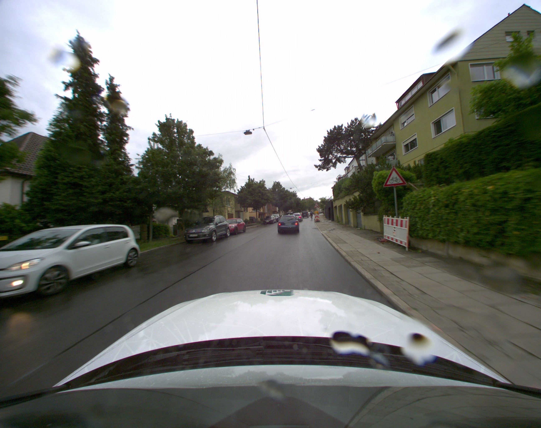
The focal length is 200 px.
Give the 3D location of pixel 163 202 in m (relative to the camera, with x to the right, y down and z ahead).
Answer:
(-8.16, -0.74, 14.91)

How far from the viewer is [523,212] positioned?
11.7ft

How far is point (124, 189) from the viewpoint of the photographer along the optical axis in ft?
41.2

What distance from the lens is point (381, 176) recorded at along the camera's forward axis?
27.4 ft

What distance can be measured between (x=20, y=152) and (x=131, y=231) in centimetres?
338

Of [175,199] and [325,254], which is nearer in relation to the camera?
[325,254]

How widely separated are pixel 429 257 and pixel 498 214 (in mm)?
1805

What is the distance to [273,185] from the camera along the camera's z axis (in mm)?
58044

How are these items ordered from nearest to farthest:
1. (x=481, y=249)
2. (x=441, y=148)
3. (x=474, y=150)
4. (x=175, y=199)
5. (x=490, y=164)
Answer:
(x=481, y=249) → (x=490, y=164) → (x=474, y=150) → (x=441, y=148) → (x=175, y=199)

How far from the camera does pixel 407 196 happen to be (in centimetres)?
709

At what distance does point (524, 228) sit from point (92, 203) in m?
16.5

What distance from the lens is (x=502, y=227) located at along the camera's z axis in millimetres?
3962

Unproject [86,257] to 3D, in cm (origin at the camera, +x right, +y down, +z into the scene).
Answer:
(-474, 111, 511)

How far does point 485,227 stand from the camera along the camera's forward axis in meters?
4.34

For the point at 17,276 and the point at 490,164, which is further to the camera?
the point at 490,164

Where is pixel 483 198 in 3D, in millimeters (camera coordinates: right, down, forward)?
(4455, -301, 4316)

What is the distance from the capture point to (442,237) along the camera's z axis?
5467mm

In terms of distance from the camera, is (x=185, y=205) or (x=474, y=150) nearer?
(x=474, y=150)

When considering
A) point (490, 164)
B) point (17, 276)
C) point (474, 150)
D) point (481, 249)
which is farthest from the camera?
point (474, 150)

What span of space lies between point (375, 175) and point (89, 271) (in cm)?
1029

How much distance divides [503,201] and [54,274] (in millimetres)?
9272

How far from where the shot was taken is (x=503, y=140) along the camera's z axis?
460cm

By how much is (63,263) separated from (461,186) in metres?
9.52
